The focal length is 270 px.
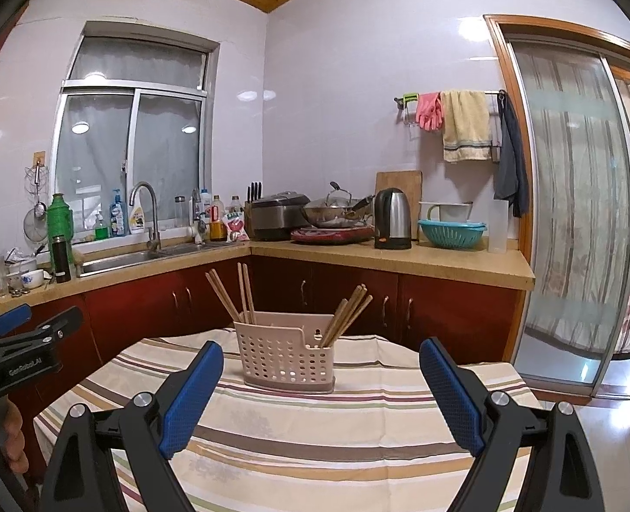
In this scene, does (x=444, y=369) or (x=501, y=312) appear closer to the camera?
(x=444, y=369)

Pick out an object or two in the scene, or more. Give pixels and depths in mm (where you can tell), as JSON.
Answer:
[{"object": "glass door", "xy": [575, 221]}, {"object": "sliding window", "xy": [132, 161]}, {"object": "perforated pink plastic utensil caddy", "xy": [283, 356], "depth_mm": 457}, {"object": "steel sink", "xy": [115, 261]}, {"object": "striped cloth table", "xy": [320, 447], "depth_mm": 328}]

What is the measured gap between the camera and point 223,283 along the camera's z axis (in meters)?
1.120

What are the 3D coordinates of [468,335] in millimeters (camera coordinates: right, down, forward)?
(454, 229, 666)

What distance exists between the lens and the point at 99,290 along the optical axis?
26.87 inches

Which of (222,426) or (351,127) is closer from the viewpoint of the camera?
(222,426)

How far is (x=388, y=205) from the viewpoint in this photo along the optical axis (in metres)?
0.934

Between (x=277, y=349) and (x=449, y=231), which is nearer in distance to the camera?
(x=277, y=349)

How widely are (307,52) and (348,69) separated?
442mm

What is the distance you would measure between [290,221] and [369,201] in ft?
1.574

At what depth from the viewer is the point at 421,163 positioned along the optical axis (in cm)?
121.0

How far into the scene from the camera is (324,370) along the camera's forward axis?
0.456 meters

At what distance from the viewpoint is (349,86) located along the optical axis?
1379mm

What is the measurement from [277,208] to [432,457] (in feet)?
3.957

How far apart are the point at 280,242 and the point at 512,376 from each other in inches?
42.41

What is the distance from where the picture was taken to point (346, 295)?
92.3 cm

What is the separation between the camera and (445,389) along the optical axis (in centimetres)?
8.4

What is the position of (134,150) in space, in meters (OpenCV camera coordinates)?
(-1.140, -0.688, 1.306)
